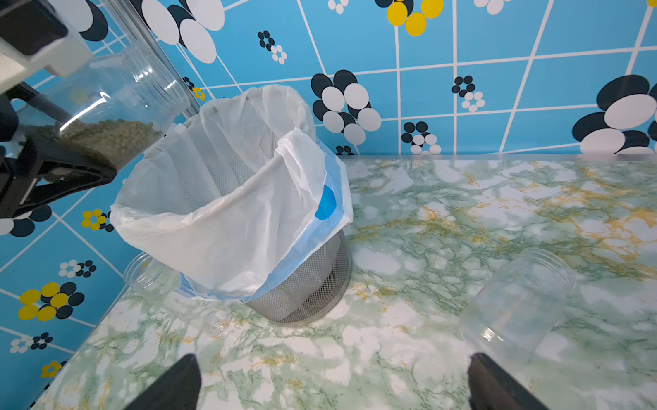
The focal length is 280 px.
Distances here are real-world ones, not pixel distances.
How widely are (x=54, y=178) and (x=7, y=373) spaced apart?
56.4 cm

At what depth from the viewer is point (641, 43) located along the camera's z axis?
38.1 cm

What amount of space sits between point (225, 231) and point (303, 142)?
10.9 centimetres

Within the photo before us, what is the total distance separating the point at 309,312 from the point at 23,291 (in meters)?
0.58

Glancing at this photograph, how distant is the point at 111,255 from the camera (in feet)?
2.16

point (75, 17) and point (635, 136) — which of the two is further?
point (75, 17)

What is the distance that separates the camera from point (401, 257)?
0.46 m

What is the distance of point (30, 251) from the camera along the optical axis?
0.54 metres

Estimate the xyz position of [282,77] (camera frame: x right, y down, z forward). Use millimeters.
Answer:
(-104, -268, 630)

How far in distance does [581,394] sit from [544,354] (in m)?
0.04

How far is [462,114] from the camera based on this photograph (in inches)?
21.14

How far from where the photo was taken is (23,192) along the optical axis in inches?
8.42

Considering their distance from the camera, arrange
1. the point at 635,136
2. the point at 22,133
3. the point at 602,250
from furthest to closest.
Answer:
the point at 635,136 → the point at 602,250 → the point at 22,133

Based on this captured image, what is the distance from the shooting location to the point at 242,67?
65.2cm

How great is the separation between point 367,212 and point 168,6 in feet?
1.97

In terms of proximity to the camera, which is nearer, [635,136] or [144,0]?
[635,136]

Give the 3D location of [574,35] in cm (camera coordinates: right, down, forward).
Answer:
(35.0, -22.6, 40.1)

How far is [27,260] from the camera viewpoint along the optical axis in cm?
53.5

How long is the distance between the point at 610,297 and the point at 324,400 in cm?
37.5

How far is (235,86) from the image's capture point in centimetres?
69.9

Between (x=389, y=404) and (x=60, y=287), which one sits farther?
(x=60, y=287)

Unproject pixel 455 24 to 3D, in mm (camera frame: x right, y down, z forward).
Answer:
(199, -265, 445)

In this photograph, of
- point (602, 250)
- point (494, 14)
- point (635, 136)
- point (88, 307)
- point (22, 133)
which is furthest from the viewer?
point (88, 307)
